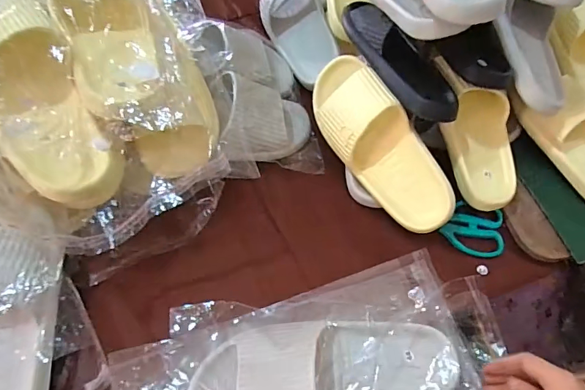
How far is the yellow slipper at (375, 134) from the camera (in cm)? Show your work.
Opposite edges: (322, 70), (442, 225)
True span across the view ≈ 26.1 cm
Span in the image = √((442 - 322)² + (225 - 70)²) = 196 px
Focal length ≈ 430 px
Depth = focal length · true span / span in the image = 430 · 26.1 / 196 = 57.3 cm
